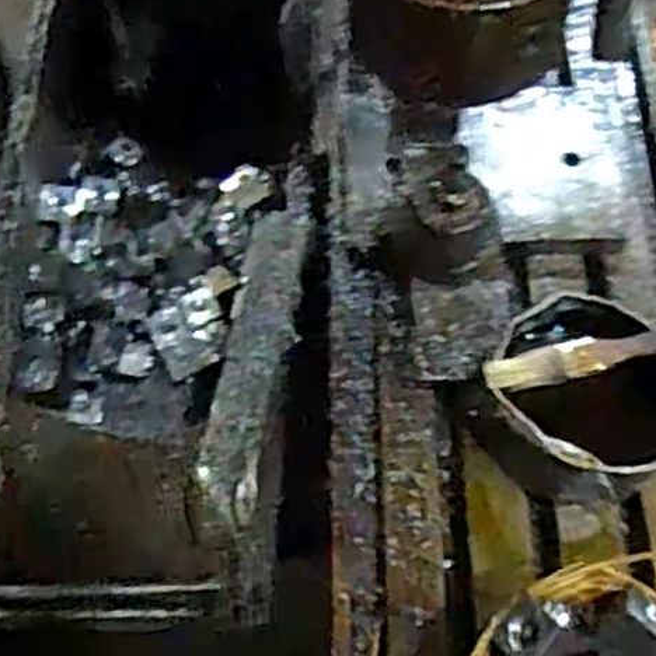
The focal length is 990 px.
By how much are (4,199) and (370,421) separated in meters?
0.277

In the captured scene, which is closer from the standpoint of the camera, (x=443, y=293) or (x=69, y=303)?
(x=443, y=293)

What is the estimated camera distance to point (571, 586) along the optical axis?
0.472 metres

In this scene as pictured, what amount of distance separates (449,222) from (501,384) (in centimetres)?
9.5

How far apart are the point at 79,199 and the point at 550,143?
35.9 cm

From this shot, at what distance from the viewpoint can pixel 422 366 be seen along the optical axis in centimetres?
58.5

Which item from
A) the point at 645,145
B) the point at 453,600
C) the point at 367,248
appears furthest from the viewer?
the point at 645,145

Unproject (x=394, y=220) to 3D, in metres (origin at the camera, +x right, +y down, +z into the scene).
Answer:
(0.042, -0.068, 0.632)

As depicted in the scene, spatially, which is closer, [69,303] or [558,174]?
[558,174]

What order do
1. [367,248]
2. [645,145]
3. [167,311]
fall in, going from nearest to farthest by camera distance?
1. [367,248]
2. [645,145]
3. [167,311]

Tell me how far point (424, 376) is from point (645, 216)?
0.698ft

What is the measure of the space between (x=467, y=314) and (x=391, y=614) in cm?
17.8

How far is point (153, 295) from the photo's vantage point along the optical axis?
78.7 cm

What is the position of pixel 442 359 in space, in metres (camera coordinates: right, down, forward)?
(0.067, 0.018, 0.585)

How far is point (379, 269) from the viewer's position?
63.9 cm

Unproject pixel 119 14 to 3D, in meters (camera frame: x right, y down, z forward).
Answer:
(-0.203, -0.305, 0.964)

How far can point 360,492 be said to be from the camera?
23.41 inches

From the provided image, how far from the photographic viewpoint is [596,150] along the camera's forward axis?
0.684m

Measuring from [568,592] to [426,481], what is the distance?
0.126m

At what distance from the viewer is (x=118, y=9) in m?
0.957

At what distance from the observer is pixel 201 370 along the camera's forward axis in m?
0.772

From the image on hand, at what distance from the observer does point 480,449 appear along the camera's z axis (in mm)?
586

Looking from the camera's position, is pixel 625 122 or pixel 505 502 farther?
pixel 625 122
